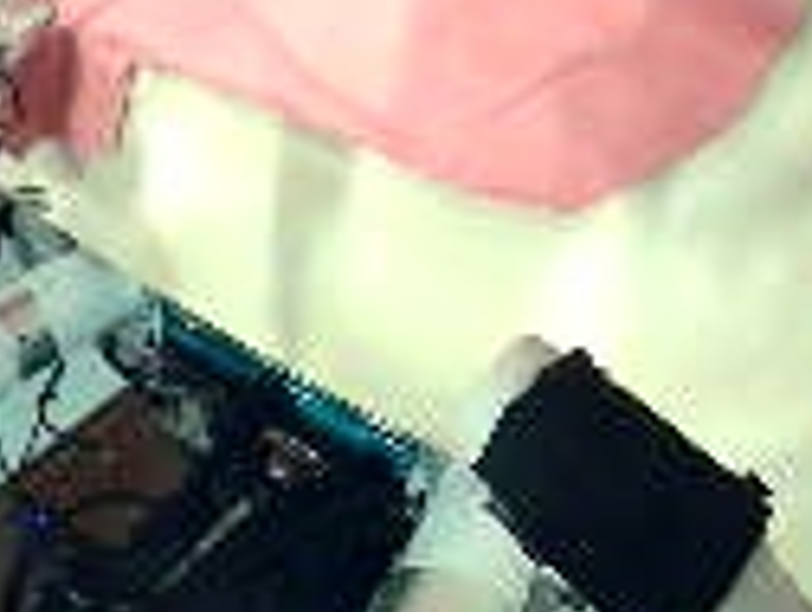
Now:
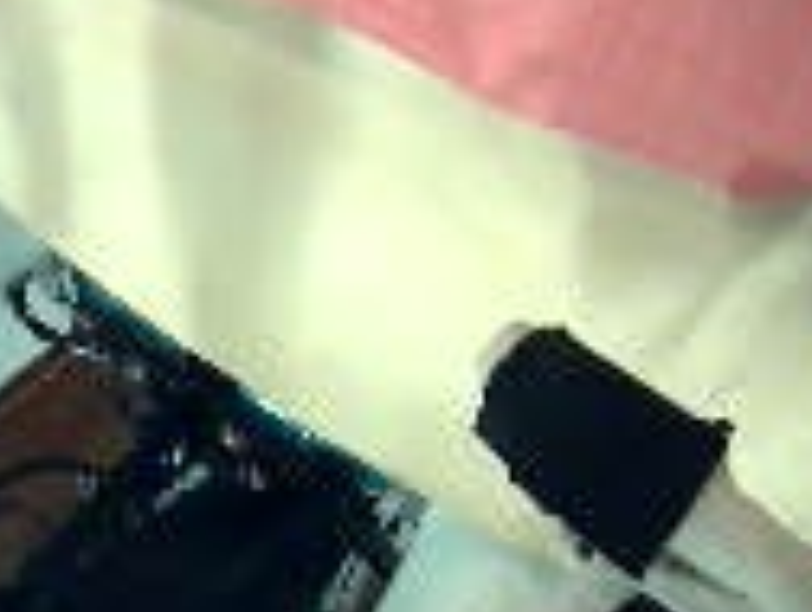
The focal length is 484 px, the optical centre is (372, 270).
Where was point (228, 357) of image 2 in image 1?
[291, 355]
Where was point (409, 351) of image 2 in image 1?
[411, 331]
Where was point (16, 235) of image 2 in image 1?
[119, 282]
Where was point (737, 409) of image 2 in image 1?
[608, 345]
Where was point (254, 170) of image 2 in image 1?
[315, 227]
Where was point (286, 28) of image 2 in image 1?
[334, 148]
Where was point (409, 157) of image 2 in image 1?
[403, 215]
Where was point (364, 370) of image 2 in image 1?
[384, 349]
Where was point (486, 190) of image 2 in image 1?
[444, 229]
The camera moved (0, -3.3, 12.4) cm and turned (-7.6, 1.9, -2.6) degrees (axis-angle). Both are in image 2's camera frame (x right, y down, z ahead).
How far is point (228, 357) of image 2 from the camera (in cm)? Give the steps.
Same point in image 1: (291, 355)
Lens distortion: small
Without the rotation = (291, 355) rotated by (7.6, -1.9, 2.6) degrees = (273, 286)
Disparity in y = 286 - 357 = -71 px
Pixels from centre = 286 - 270 = 16 px
Depth = (focal length * move down - pixels from centre * move ahead) / disparity = (484 * (-3.3) - 16 * 12.4) / (-71) = (-1597.2 - 198.4) / (-71) = -1795.6 / (-71) = 25.3 cm
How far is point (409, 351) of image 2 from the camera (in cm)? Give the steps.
Same point in image 1: (411, 331)
Lens distortion: small
Without the rotation = (411, 331) rotated by (7.6, -1.9, 2.6) degrees = (393, 268)
Disparity in y = 268 - 351 = -83 px
Pixels from centre = 268 - 270 = -2 px
Depth = (focal length * move down - pixels from centre * move ahead) / disparity = (484 * (-3.3) - (-2) * 12.4) / (-83) = (-1597.2 - (-24.8)) / (-83) = -1572.4 / (-83) = 18.9 cm
